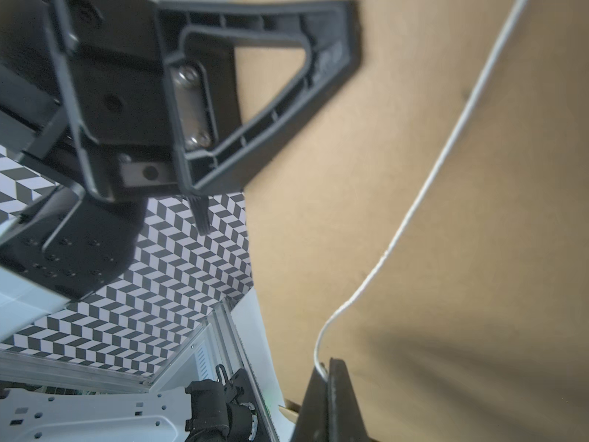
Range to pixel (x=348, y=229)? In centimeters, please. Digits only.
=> 9
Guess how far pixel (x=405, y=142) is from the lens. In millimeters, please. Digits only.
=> 66
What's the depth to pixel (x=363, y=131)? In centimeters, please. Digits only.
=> 7
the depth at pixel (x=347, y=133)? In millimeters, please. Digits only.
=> 75
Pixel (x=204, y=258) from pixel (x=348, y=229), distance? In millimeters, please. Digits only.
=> 574
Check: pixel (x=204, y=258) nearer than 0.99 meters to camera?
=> Yes.
